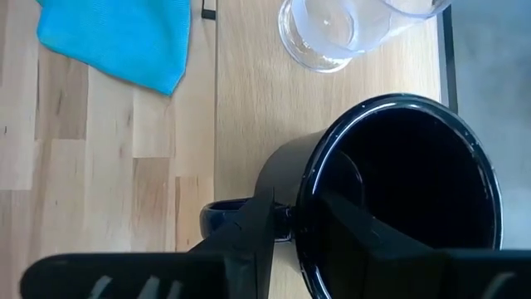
What advance is still needed to bring the fingertips level with the black mug at 406,191?
(1) 0.077 meters (2) 0.039 meters
-> 2
how far is the black mug at 406,191 off the gripper centerline, left or right?
(1) 0.067 meters left (2) 0.067 meters right
-> 2
